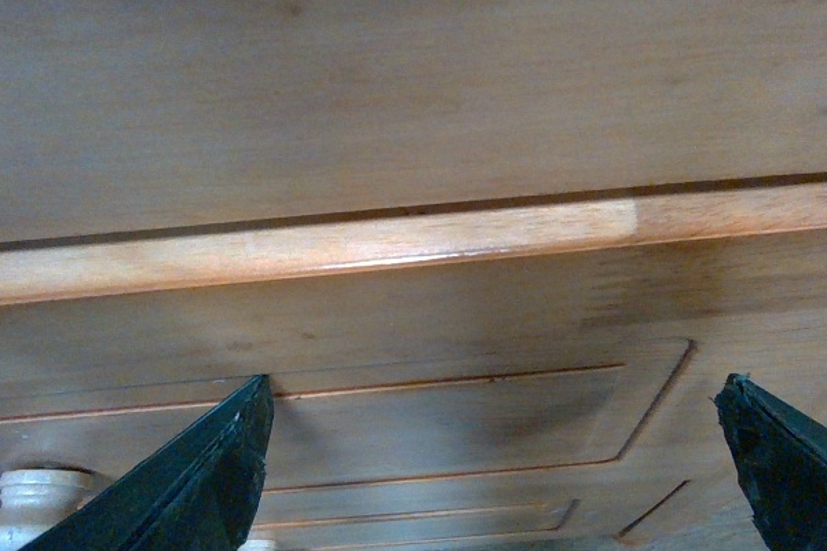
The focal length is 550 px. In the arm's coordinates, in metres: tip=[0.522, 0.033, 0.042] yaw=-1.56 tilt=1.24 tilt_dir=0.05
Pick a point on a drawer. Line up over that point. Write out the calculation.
Drawer: pixel (454, 409)
Going straight down, the gripper lands at: (483, 385)
Gap right in the image ≈ -0.007 m
Gap up in the image ≈ 0.002 m
Image right, in the arm's axes = (cos(yaw), sin(yaw)) = (cos(-1.56), sin(-1.56)) = (0.011, -1.000)
Image up, in the arm's axes = (-sin(yaw), cos(yaw)) = (1.000, 0.011)
Move = gap right · image right + gap up · image up = -0.007 · (0.011, -1.000) + 0.002 · (1.000, 0.011) = (0.002, 0.007) m
Target = tip + move = (0.522, 0.033) + (0.002, 0.007) = (0.524, 0.040) m
Distance to move = √(0.002² + 0.007²) = 0.007 m
Already lined up (within 0.02 m)? 0.007 < 0.02, so yes
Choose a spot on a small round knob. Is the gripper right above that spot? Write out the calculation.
Small round knob: pixel (35, 492)
Going straight down, the gripper lands at: (483, 385)
Gap right in the image ≈ -0.103 m
Gap up in the image ≈ -0.008 m
Image right, in the arm's axes = (cos(yaw), sin(yaw)) = (cos(-1.56), sin(-1.56)) = (0.011, -1.000)
Image up, in the arm's axes = (-sin(yaw), cos(yaw)) = (1.000, 0.011)
Move = gap right · image right + gap up · image up = -0.103 · (0.011, -1.000) + (-0.008) · (1.000, 0.011) = (-0.009, 0.103) m
Target = tip + move = (0.522, 0.033) + (-0.009, 0.103) = (0.513, 0.136) m
Distance to move = √((-0.009)² + 0.103²) = 0.103 m
Lined up (within 0.02 m)? 0.103 ≥ 0.02, so no
